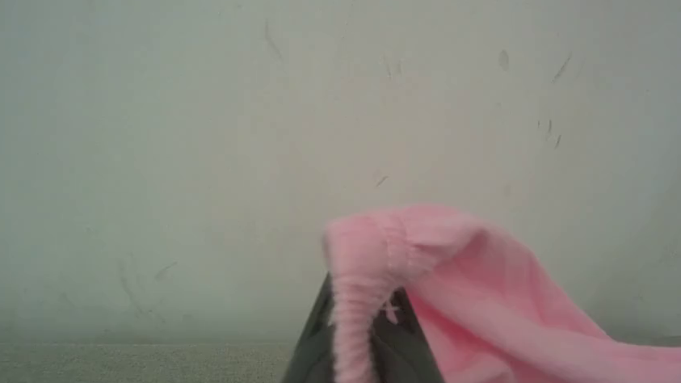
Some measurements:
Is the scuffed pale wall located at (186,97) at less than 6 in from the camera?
No
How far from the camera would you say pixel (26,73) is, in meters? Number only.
0.323
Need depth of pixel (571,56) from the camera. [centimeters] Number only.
35.5
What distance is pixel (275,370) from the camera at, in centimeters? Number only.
32.1
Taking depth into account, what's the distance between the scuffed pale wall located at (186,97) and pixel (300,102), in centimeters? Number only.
9.1
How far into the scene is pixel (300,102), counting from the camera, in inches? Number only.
13.9
